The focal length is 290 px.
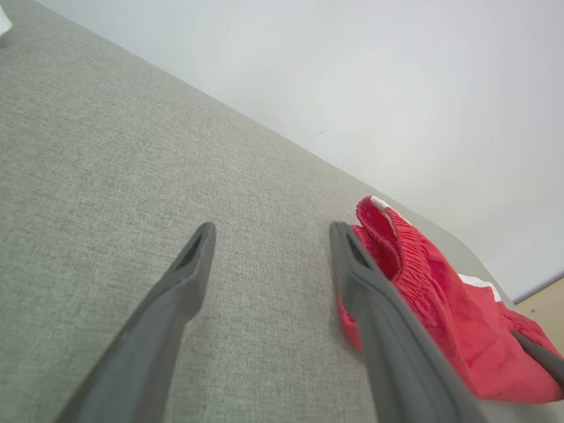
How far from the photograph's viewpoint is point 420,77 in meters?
0.556

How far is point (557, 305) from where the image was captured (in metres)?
1.005

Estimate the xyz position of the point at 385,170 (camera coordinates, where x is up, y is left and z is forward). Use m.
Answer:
(0.098, -0.244, 0.696)

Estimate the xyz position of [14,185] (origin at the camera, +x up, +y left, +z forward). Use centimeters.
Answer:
(1.2, 12.7, 12.5)

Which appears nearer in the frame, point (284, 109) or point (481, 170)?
point (284, 109)

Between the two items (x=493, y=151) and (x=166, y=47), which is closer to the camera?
(x=166, y=47)

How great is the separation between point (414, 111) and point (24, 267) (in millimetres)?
664

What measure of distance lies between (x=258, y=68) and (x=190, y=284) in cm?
50.4

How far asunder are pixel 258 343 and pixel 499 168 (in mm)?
815

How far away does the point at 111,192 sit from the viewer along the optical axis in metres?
0.157

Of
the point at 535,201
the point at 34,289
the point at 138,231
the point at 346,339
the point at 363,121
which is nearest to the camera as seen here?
the point at 34,289

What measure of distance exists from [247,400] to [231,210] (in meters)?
0.118

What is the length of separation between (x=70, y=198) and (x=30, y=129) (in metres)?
0.054

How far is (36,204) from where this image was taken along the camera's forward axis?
0.127 metres

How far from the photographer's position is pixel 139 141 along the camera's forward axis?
19.7 centimetres

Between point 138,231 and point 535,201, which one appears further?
point 535,201

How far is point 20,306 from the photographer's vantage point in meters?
0.102

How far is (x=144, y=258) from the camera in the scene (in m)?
0.144

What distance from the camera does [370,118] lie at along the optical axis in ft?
1.964

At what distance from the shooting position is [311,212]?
27.7cm

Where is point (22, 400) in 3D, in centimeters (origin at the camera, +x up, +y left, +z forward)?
(-6.5, 8.8, 8.9)

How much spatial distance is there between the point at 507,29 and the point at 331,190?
19.81 inches

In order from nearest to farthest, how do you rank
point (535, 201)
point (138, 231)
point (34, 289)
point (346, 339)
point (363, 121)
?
point (34, 289) → point (138, 231) → point (346, 339) → point (363, 121) → point (535, 201)
